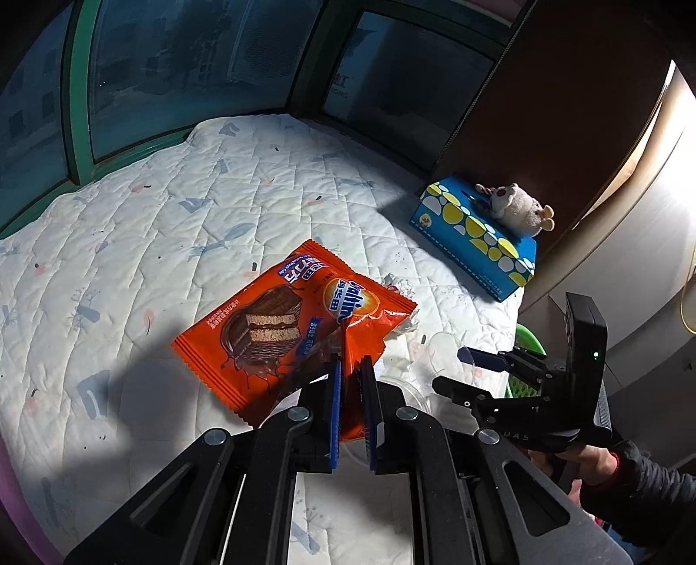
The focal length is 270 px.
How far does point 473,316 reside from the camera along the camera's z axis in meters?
0.374

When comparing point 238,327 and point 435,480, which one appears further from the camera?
point 238,327

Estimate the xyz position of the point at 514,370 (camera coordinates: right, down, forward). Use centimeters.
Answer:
(17.4, 7.8, 23.3)

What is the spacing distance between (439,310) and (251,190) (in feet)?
1.101

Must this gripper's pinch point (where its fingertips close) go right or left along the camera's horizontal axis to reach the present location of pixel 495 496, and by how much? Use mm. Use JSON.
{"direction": "right", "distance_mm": 34}

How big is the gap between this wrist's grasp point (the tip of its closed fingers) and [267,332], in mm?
43

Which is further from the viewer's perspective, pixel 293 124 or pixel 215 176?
pixel 293 124

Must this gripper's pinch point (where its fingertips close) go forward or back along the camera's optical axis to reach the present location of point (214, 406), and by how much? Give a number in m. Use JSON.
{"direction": "forward", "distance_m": 0.068}

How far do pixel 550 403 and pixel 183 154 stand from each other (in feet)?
2.069

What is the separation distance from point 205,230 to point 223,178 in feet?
0.422

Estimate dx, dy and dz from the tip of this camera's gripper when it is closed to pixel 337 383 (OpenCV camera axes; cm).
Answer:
(-0.3, -0.3, -3.8)

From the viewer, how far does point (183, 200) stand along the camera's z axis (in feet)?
1.051

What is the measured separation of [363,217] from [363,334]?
33.0 centimetres

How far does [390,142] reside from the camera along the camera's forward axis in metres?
0.660

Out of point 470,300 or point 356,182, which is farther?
point 356,182

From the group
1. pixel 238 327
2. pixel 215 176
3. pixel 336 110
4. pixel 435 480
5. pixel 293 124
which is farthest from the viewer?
pixel 336 110

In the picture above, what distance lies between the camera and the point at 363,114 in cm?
65.1

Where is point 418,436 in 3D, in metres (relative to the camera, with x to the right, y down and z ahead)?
(0.019, 0.038, 0.064)

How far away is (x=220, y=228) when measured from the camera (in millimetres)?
314

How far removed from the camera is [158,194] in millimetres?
310

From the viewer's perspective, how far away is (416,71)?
497mm

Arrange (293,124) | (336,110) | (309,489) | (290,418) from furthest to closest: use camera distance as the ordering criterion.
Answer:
(336,110), (293,124), (309,489), (290,418)

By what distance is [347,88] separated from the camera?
24.59 inches

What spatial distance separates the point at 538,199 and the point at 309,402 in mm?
567

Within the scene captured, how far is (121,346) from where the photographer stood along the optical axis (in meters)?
0.188

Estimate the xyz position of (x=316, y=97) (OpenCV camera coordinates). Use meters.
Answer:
(-0.093, -0.596, 0.642)

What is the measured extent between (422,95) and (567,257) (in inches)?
27.07
